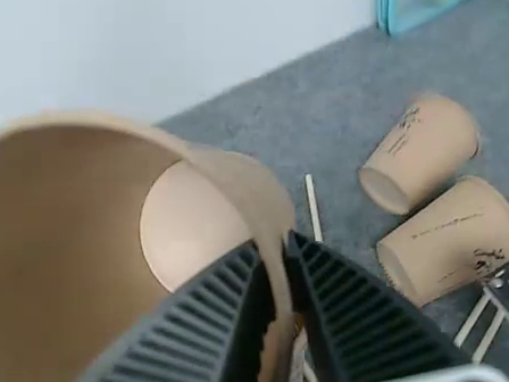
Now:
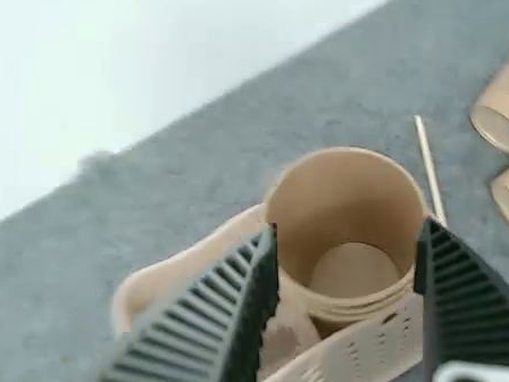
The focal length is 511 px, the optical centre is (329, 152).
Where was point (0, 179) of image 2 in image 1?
out of view
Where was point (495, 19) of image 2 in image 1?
[388, 87]
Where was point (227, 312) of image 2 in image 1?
on the gripper
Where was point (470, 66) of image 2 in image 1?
[362, 129]
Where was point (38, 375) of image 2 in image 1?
out of view
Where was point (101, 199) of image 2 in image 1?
out of view
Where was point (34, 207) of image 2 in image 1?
out of view
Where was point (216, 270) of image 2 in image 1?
on the gripper
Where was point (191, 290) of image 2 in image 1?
on the gripper
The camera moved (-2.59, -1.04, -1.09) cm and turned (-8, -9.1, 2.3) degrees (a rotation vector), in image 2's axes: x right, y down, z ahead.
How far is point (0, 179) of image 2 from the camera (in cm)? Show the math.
In image 1: out of view, so can't triangulate
Estimated depth: about 46.9 cm
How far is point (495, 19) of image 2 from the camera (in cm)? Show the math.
In image 1: (388, 87)
Lens distortion: small
Corrected for the turn = (388, 87) rotated by (8, 9.1, -2.3) degrees = (471, 5)
Shift in x = 471 - 495 = -24 px
Pixels from centre = 471 - 329 = 142 px
Depth = (focal length * move right - pixels from centre * move ahead) / shift = (511 * (-2.59) - 142 * (-1.09)) / (-24) = (-1323.49 - (-154.78)) / (-24) = -1168.71 / (-24) = 48.7 cm
